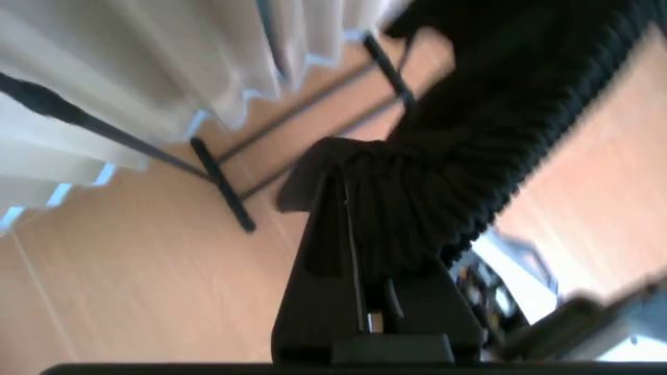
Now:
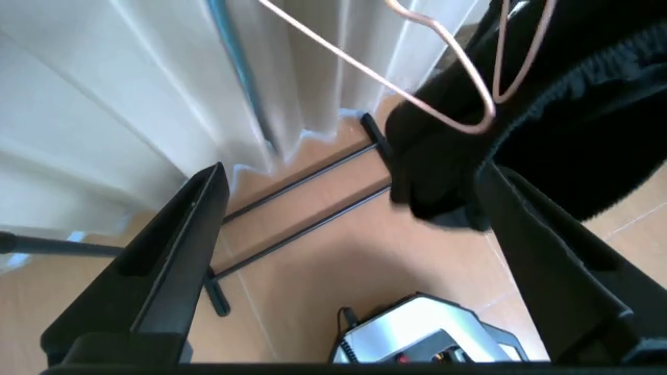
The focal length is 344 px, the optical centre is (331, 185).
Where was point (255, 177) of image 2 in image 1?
[265, 104]
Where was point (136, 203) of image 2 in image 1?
[157, 135]
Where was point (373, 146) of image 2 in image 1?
[376, 65]
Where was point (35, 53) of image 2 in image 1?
out of view
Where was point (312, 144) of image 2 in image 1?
[317, 68]
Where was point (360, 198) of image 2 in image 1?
[367, 116]
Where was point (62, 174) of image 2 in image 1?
[91, 98]
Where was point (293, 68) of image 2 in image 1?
out of view
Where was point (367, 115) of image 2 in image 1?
[368, 34]
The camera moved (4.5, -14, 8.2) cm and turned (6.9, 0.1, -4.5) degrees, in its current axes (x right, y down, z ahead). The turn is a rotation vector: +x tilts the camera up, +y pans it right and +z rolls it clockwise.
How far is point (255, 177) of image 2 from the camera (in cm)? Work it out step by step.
Match in image 1: (265, 104)
Lens distortion: small
Without the rotation = (265, 104) rotated by (-6.9, -0.1, 4.5) degrees = (271, 142)
Parallax in y = 142 - 177 = -35 px
Pixels from centre = 142 - 185 = -43 px
Depth = (focal length * move down - pixels from centre * move ahead) / parallax = (344 * (-14) - (-43) * 8.2) / (-35) = (-4816 - (-352.6)) / (-35) = -4463.4 / (-35) = 127.5 cm
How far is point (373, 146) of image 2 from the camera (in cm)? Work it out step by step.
Match in image 1: (376, 65)
Lens distortion: small
Without the rotation = (376, 65) rotated by (-6.9, -0.1, 4.5) degrees = (381, 113)
Parallax in y = 113 - 146 = -33 px
Pixels from centre = 113 - 185 = -72 px
Depth = (focal length * move down - pixels from centre * move ahead) / parallax = (344 * (-14) - (-72) * 8.2) / (-33) = (-4816 - (-590.4)) / (-33) = -4225.6 / (-33) = 128.0 cm
